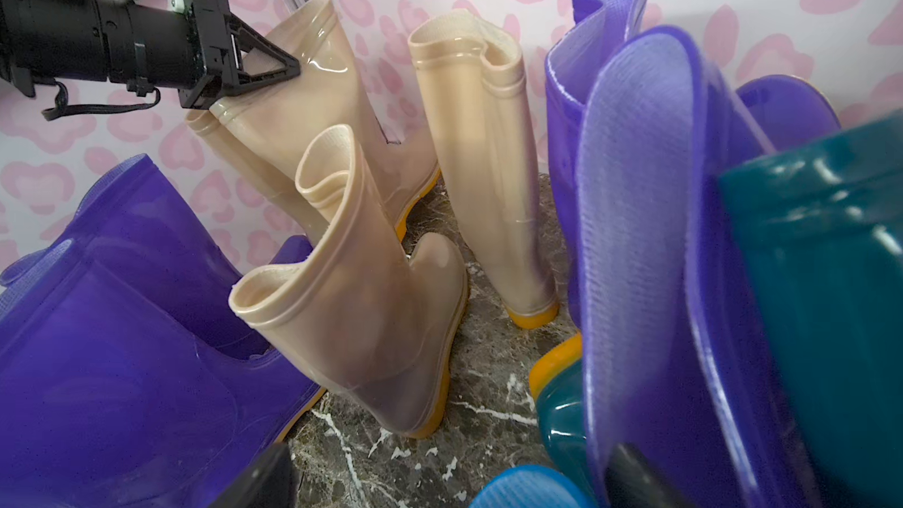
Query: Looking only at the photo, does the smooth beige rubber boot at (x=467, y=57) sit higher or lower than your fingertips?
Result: In the photo, the smooth beige rubber boot at (x=467, y=57) appears higher than the fingertips.
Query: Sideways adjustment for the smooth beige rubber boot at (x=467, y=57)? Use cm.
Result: About 1.4 cm right, I think.
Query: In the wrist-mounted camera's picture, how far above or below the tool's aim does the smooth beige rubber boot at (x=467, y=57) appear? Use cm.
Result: Looks like 7.9 cm up.
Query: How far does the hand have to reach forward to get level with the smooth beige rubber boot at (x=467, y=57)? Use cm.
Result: 27.2 cm from the fingertips.
